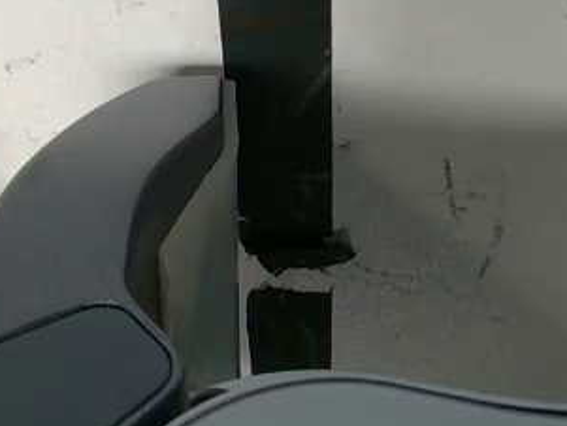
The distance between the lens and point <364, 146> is 14 cm.
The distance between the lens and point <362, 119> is 14 cm.
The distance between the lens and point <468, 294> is 16 cm.
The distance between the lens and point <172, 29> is 13 cm.
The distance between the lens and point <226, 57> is 13 cm.
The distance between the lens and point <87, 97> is 14 cm.
